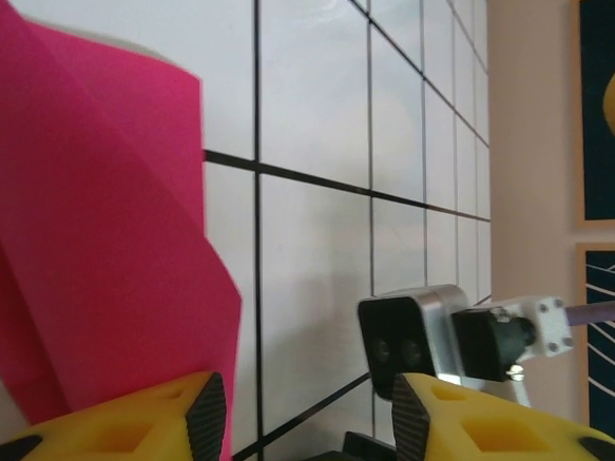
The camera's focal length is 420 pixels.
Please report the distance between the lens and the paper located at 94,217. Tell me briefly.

Maybe 9.1 cm.

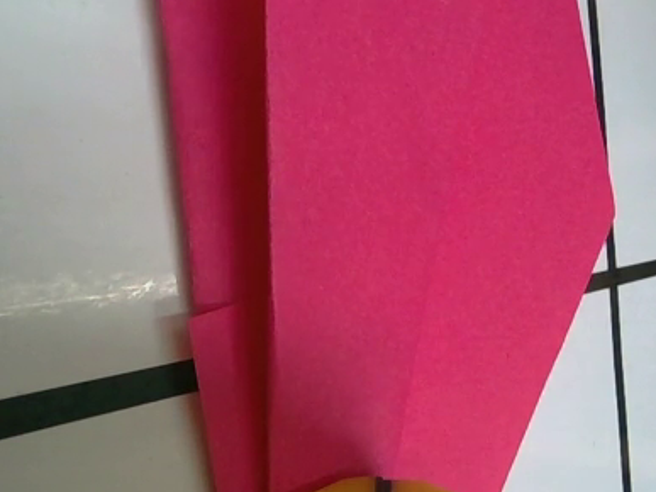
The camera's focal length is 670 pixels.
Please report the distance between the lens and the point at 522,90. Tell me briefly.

Maybe 11.7 cm.

